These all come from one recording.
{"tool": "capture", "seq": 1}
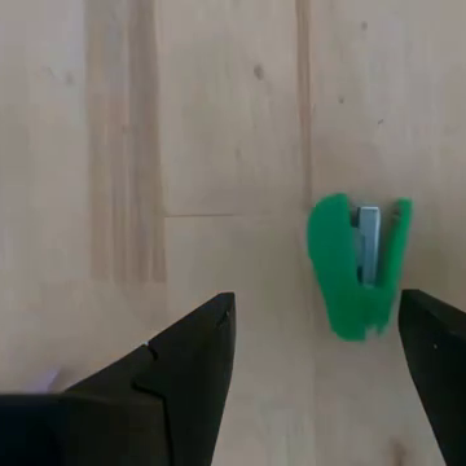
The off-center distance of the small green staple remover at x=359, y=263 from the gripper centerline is 1.3 centimetres to the right.
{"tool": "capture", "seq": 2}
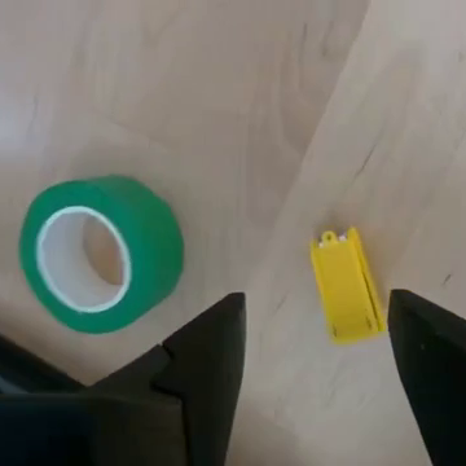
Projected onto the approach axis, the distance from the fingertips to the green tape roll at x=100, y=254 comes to 7.6 centimetres.
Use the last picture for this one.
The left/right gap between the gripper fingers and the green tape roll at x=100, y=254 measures 8.9 centimetres to the left.
